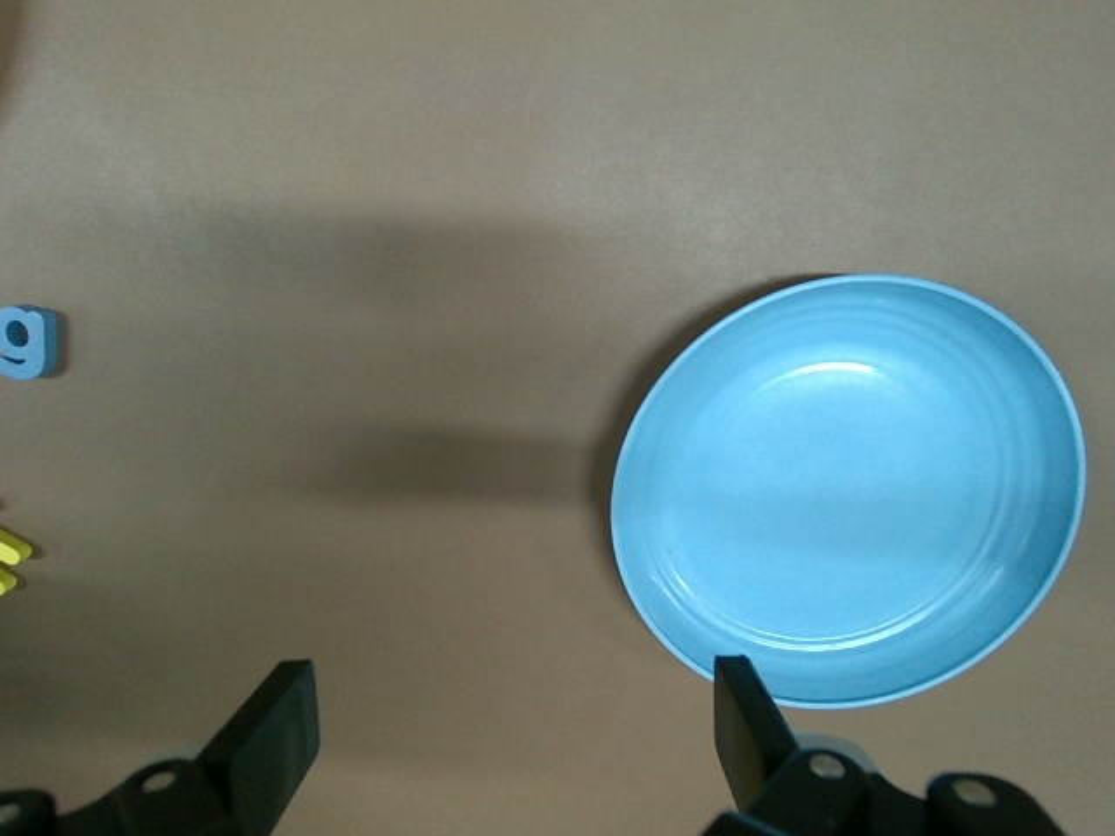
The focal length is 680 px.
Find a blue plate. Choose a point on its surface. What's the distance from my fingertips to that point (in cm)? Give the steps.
Where the fingertips would meet: at (516, 665), depth ≈ 16.4 cm
Blue plate: at (845, 486), depth ≈ 30.5 cm
Forward = object depth − fingertip depth = 30.5 − 16.4 = 14.1 cm
Right of the fingertips ≈ 14.0 cm
Down from the fingertips ≈ -3.0 cm
Distance = √(forward² + right² + down²) = √(14.1² + 14.0² + (-3.0)²) = 20.1 cm
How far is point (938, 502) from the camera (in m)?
0.305
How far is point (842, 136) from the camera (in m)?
0.271
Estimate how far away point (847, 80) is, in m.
0.266
